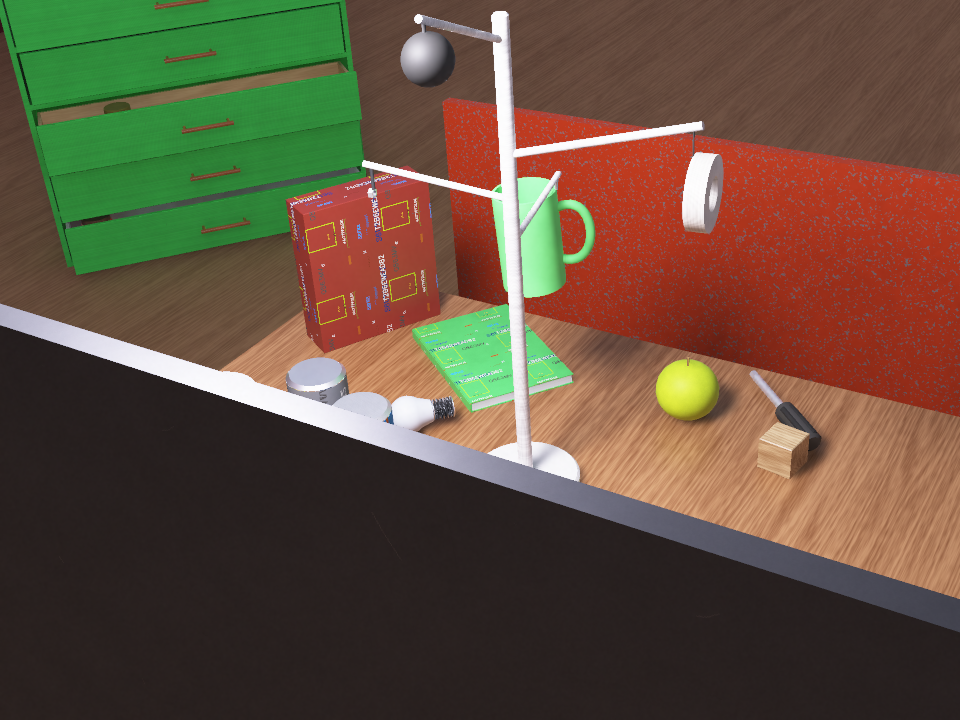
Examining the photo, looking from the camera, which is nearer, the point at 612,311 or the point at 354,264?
the point at 354,264

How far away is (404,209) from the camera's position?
1585mm

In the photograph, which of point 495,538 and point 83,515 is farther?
point 83,515

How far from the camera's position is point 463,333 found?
1.615 meters

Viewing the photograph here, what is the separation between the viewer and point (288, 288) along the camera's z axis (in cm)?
315.3

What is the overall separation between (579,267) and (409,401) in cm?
59.8

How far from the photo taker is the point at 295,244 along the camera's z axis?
1.580m

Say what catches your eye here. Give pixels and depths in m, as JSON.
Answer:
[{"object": "screwdriver", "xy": [788, 412], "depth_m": 1.399}, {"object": "ball", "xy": [428, 59], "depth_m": 0.944}]

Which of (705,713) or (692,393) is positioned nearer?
(705,713)

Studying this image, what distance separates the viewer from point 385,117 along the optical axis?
4.148 m

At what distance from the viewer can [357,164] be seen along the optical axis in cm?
338.2

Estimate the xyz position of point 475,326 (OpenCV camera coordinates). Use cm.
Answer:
(-0.6, -4.4, 162.9)

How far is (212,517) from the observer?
30.52 inches

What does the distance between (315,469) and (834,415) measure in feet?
2.914

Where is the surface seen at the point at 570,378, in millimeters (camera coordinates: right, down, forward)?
(111, 23, 1520)

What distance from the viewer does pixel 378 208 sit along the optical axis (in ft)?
5.135

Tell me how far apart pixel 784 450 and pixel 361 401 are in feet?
1.482

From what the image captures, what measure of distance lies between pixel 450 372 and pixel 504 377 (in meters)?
0.069
